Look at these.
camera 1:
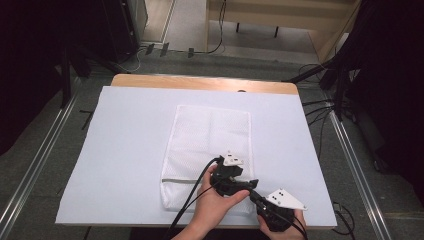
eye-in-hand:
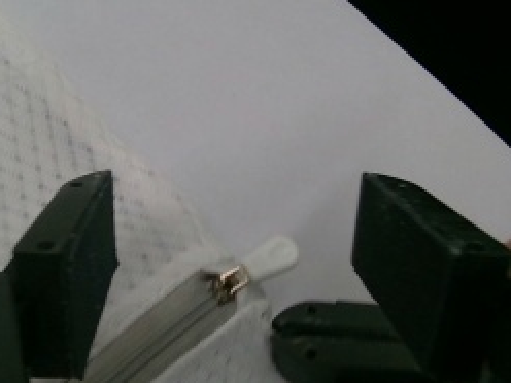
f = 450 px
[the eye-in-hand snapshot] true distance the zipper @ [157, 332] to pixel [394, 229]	7.0 cm
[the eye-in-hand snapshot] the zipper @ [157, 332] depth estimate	12.2 cm
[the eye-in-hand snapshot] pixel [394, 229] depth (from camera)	9.3 cm
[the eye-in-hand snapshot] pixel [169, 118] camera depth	19.8 cm
